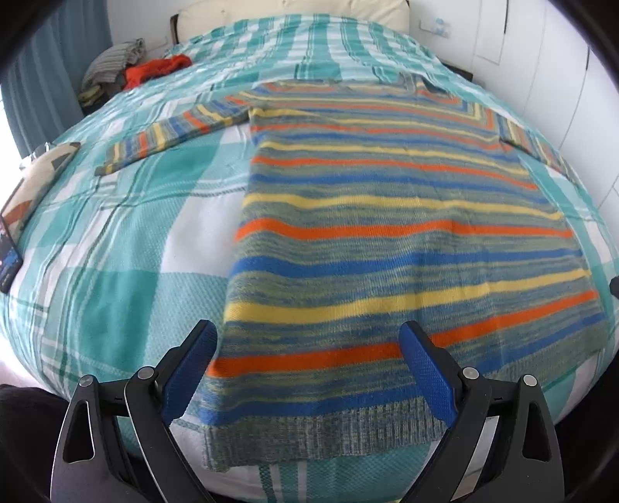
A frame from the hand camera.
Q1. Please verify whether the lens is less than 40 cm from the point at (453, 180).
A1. Yep

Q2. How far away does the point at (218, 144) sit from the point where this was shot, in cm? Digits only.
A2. 23.8

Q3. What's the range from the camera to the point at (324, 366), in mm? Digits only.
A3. 111

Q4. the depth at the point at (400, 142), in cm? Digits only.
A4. 22.2

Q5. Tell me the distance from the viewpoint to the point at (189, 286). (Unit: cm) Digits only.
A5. 13.9

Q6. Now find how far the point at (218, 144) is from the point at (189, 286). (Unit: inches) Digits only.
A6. 7.1

